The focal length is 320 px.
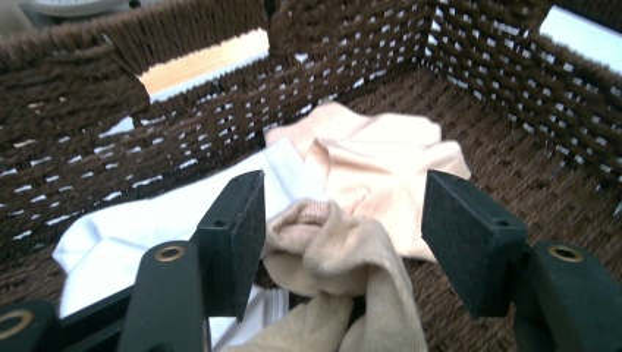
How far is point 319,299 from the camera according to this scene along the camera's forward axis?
145 mm

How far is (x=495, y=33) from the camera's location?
0.221 meters

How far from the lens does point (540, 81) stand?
0.210 m

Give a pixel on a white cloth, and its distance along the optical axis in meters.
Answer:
(140, 226), 0.190 meters

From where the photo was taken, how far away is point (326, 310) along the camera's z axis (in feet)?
0.468

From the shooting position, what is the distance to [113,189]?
0.198 metres

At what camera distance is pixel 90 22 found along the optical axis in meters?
0.140

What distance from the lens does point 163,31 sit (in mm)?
155

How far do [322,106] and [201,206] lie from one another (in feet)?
0.379

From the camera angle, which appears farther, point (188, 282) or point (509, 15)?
point (509, 15)

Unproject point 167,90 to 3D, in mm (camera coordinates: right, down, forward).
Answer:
(-81, -49, 180)

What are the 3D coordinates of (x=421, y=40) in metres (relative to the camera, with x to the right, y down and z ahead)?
(0.094, -0.116, 0.270)

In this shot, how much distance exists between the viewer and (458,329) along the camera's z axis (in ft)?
0.539

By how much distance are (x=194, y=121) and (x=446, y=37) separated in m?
0.208

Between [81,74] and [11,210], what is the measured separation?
89 mm

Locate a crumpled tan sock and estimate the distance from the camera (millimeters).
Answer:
(330, 248), 129 millimeters

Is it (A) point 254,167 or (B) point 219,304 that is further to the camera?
(A) point 254,167

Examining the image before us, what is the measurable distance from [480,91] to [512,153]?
5.7cm

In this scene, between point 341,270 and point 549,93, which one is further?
point 549,93
